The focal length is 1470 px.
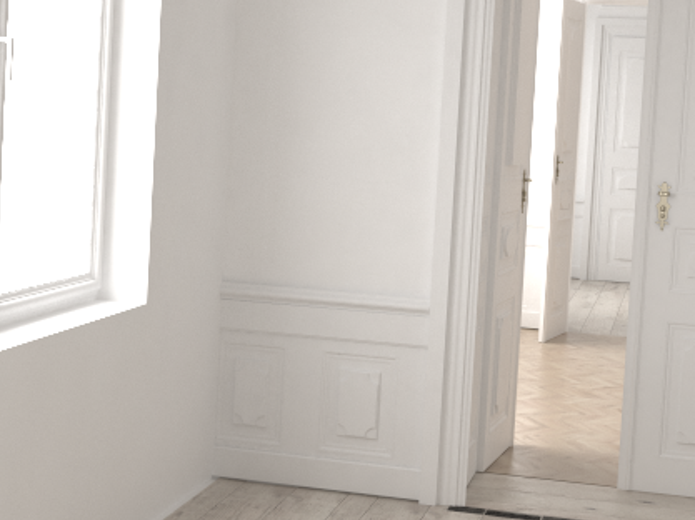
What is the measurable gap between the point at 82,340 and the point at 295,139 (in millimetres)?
1622

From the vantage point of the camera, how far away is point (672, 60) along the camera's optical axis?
6.14m

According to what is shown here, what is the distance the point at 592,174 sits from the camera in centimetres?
1464

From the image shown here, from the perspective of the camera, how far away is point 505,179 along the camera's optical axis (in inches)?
256

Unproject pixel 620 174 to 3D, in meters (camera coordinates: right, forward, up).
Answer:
(2.69, 14.61, 0.85)

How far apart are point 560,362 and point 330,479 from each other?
386cm

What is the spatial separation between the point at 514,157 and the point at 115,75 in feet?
6.80

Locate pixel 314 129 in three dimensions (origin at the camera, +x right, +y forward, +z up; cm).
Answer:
(-14, 592, 53)

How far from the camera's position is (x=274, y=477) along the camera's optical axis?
19.9 ft

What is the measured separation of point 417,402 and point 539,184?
5.28 m

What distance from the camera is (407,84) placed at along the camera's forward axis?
5825 millimetres

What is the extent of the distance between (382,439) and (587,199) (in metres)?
9.08

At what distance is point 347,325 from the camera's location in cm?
594

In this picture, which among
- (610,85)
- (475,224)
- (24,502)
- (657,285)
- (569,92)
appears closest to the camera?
(24,502)

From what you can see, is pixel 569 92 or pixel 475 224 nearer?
pixel 475 224

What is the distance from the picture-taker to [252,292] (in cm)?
599

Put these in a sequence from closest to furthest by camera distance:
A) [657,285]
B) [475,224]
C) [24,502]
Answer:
[24,502] < [475,224] < [657,285]

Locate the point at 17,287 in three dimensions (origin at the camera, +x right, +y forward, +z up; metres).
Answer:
(-1.06, 4.69, -0.09)

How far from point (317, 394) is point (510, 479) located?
1000 millimetres

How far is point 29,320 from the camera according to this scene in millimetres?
4642

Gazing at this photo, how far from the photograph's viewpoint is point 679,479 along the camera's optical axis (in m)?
6.28

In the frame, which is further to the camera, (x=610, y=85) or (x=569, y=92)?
(x=610, y=85)

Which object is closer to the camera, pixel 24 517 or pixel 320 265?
pixel 24 517
